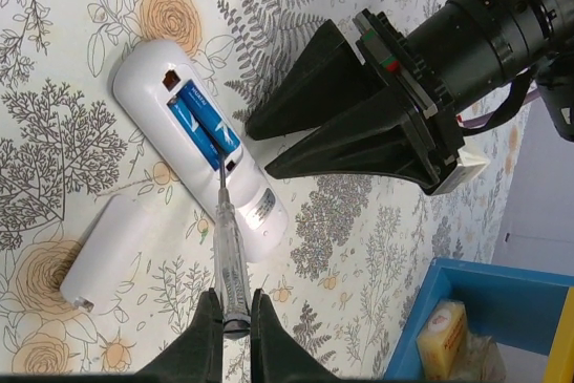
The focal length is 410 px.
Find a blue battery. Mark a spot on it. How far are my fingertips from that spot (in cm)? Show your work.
Where the fingertips would meet: pixel (240, 303), depth ≈ 14.9 cm
Blue battery: pixel (203, 109), depth ≈ 21.7 cm
Ahead = object depth - fingertip depth = 21.7 - 14.9 = 6.8 cm
Right of the fingertips ≈ -2.0 cm
Down from the fingertips ≈ -9.3 cm
Distance = sqrt(ahead^2 + right^2 + down^2) = sqrt(6.8^2 + (-2.0)^2 + (-9.3)^2) = 11.7 cm
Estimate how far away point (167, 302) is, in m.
0.243
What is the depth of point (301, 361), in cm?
8.6
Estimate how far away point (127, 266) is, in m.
0.223
